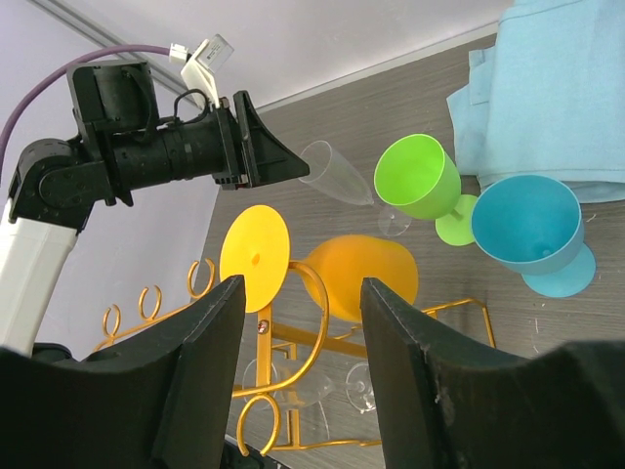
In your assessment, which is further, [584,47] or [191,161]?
[584,47]

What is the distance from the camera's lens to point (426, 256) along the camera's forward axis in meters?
0.552

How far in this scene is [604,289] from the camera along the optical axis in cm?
40.6

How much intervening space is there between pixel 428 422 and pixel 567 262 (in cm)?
33.5

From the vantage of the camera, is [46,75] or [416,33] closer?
[416,33]

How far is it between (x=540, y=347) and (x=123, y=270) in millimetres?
798

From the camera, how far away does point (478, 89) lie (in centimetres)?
54.5

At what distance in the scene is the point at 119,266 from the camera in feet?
2.782

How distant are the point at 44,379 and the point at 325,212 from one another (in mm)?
671

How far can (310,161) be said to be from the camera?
1.565 ft

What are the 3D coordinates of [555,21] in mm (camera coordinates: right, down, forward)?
(299, -262, 458)

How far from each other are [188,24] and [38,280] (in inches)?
23.90

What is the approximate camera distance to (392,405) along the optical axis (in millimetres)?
97

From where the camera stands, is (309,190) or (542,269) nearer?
(542,269)

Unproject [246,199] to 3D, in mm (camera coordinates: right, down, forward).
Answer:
(-140, -90, 883)

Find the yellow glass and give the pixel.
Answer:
(342, 269)

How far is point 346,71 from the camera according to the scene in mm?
793

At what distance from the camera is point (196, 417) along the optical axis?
0.284ft
